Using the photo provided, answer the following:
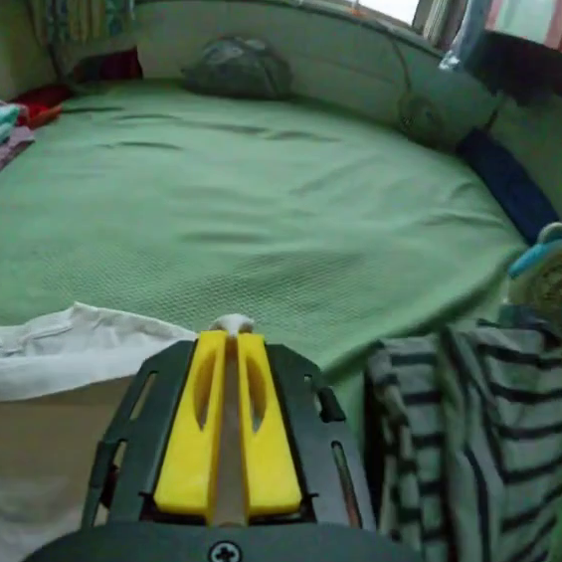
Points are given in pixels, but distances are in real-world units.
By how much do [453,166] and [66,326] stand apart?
52.80 inches

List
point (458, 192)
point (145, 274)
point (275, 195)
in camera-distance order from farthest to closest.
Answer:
point (458, 192) > point (275, 195) > point (145, 274)

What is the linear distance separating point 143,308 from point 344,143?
792 millimetres

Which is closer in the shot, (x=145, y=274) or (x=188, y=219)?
(x=145, y=274)

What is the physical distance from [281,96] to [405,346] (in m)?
1.13

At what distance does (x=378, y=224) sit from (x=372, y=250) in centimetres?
9.5

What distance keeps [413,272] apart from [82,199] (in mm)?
626

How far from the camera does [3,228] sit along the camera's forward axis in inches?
14.52

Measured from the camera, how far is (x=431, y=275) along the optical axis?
0.50 meters

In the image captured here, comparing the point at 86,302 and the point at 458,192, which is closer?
the point at 86,302

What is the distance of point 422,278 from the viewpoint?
48.7 centimetres

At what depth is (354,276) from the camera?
1.453 ft

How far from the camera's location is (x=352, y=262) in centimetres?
46.0

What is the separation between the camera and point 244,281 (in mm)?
385

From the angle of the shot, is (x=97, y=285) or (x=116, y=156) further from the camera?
(x=116, y=156)

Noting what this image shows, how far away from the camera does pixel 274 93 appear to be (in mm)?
1007

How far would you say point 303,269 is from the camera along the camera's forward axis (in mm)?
425

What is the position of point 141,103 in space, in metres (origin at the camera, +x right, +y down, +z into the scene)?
(-0.446, -0.646, 0.817)

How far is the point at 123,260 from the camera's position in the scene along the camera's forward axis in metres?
0.36

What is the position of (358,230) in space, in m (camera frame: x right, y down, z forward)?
(0.146, -0.098, 0.526)

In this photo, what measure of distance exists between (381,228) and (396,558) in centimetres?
57.0

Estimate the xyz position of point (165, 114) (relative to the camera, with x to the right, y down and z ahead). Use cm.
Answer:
(-33.0, -53.6, 76.4)

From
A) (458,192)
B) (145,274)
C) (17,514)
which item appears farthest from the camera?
(458,192)
